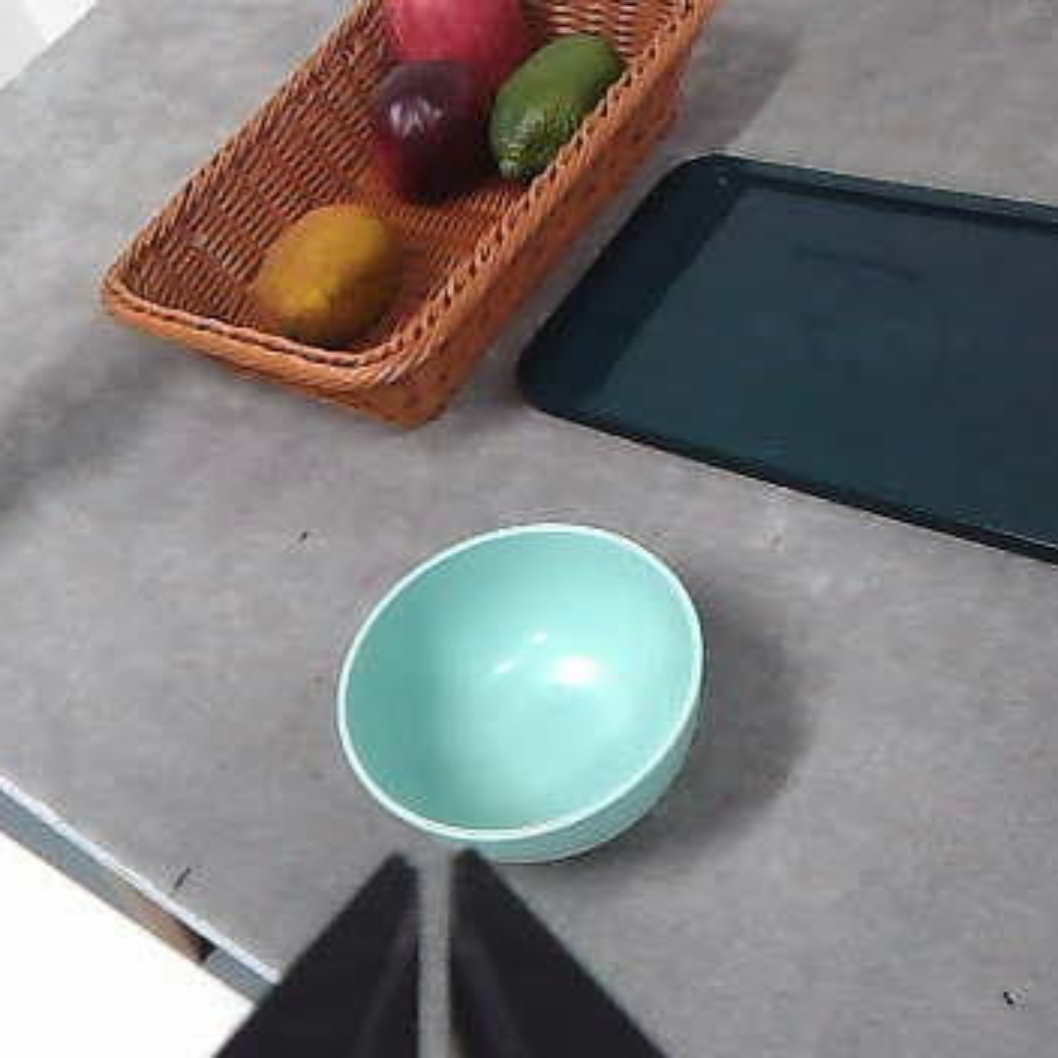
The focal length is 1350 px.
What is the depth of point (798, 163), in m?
0.622
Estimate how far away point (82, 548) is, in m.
0.616
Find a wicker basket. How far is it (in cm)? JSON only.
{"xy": [226, 269], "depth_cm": 67.0}
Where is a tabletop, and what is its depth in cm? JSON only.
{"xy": [1005, 758], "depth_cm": 42.1}
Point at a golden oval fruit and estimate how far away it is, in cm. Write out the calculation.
Pixel: (329, 275)
Edges: (269, 246), (387, 305)
Size in the image = sqrt((387 - 269)^2 + (305 - 246)^2) = 132 px
Actual size ≈ 6.1 cm
Distance from the camera = focal length * actual size / size in the image = 1350 * 6.1 / 132 = 62.4 cm
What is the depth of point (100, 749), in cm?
53.8
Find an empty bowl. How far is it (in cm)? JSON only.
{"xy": [524, 692], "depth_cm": 48.0}
